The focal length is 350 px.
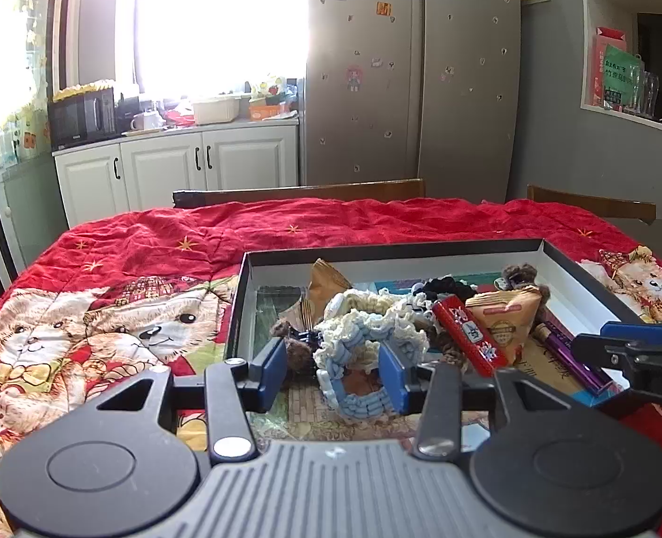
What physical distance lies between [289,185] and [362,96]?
616mm

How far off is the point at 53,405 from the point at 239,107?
1.707 metres

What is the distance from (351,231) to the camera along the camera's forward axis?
1.404ft

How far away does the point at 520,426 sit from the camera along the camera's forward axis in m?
0.060

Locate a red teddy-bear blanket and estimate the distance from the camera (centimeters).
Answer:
(105, 292), 30.4 centimeters

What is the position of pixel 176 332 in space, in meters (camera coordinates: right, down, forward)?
(-0.126, 0.052, 0.262)

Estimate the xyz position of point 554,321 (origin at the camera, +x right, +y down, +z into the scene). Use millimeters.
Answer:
(199, 48, 265)

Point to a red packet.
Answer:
(470, 335)

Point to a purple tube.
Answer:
[571, 358]

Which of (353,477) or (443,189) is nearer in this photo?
(353,477)

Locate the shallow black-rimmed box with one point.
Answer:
(387, 247)

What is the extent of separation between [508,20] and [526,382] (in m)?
1.602

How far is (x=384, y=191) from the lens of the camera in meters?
0.615

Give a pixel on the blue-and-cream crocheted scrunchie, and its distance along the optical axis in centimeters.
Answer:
[364, 354], 19.7 centimeters

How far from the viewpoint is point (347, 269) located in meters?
0.317

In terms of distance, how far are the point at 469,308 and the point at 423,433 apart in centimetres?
20.3

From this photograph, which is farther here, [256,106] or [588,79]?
[256,106]

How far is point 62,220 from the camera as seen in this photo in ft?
5.285

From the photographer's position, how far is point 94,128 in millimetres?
1370

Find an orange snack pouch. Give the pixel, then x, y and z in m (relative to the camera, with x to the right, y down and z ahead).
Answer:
(505, 321), at (0.124, 0.038, 0.225)

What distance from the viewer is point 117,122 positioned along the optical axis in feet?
4.669

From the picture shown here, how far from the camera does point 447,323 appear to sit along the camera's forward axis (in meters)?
0.225

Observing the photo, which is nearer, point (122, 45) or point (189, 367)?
point (189, 367)
